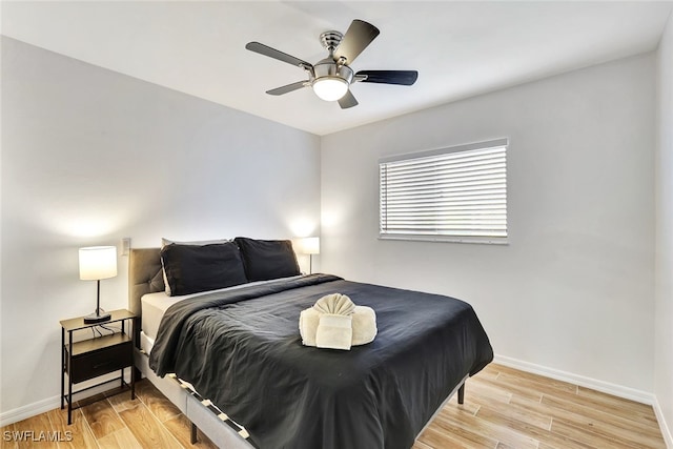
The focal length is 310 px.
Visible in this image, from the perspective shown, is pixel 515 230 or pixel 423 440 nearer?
pixel 423 440

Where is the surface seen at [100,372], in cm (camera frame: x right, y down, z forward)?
(-167, 105, 218)

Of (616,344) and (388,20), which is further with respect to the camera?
(616,344)

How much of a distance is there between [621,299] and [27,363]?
4394 millimetres

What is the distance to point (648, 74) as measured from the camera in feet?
7.54

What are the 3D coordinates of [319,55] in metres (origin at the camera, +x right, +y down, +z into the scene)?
(-0.13, -1.29, 2.35)

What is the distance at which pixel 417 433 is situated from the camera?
142cm

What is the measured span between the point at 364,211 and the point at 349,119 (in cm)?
118

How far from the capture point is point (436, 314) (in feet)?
6.32

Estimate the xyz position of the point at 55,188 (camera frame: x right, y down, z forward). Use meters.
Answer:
(-2.08, -0.26, 2.28)

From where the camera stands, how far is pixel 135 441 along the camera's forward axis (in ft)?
6.18

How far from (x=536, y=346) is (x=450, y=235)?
1248 mm

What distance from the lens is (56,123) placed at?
2.28 metres

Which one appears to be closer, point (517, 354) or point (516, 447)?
point (516, 447)

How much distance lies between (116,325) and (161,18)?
233 centimetres

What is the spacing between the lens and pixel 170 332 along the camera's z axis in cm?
194

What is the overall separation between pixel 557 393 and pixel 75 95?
4.42m

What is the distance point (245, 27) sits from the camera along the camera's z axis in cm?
203

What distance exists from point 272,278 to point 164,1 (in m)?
2.29

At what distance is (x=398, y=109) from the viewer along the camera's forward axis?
11.5 ft

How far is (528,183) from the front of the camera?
2.79 meters

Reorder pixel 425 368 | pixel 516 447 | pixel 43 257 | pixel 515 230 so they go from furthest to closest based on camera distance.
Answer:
pixel 515 230 → pixel 43 257 → pixel 516 447 → pixel 425 368

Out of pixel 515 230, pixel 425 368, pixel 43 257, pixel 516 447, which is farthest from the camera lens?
pixel 515 230
